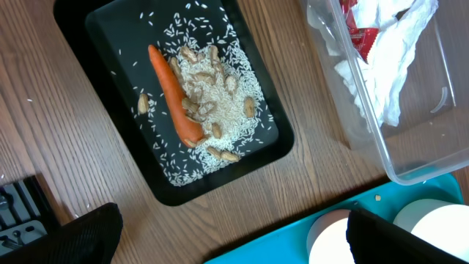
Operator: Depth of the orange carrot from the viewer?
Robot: The depth is 12 in.
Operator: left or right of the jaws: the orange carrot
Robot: The answer is left.
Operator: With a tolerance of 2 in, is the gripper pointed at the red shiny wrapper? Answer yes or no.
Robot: no
